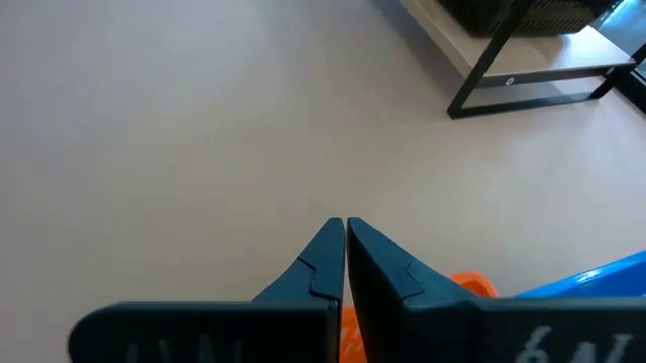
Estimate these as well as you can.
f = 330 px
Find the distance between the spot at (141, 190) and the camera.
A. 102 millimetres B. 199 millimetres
B. 199 millimetres
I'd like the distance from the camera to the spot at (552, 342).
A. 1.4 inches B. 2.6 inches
A. 1.4 inches
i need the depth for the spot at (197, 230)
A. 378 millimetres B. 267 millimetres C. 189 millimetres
C. 189 millimetres
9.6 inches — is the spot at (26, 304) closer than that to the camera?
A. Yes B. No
A. Yes
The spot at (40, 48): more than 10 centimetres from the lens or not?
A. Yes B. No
A. Yes
